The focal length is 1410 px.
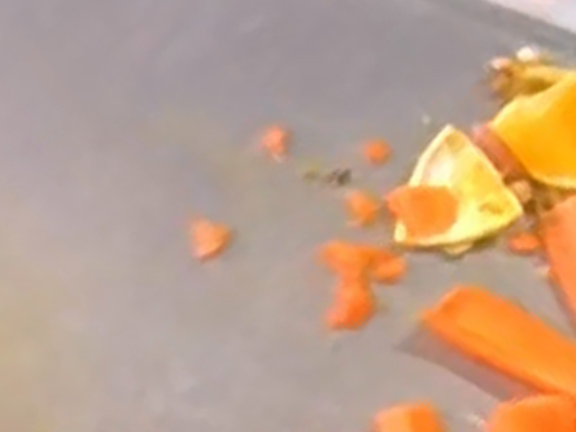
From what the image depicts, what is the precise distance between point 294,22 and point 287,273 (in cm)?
10.6

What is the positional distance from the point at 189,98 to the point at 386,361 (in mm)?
138

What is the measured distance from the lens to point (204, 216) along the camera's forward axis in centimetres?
56.2

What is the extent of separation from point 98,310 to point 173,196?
5.4 centimetres

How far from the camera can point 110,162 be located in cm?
57.3

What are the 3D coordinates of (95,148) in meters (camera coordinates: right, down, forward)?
(-0.077, -0.027, 0.575)

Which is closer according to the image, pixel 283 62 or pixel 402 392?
pixel 402 392

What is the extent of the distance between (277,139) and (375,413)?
4.75 inches

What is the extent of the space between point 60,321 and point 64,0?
0.136 metres

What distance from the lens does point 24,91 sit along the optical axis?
58.1 centimetres

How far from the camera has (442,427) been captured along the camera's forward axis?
509mm

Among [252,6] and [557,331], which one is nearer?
[557,331]

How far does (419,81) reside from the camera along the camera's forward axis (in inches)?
22.45

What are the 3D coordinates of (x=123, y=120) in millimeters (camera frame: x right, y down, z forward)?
(-66, -39, 579)

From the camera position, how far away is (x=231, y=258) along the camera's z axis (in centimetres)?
55.6

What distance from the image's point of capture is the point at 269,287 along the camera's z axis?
55.0 centimetres

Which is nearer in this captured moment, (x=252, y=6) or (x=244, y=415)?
(x=244, y=415)

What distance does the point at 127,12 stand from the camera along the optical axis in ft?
1.930

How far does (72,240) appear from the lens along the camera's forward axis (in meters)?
0.562

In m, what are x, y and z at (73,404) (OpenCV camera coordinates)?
(-0.081, 0.071, 0.537)

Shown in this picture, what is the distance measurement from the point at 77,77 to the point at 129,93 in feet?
0.072
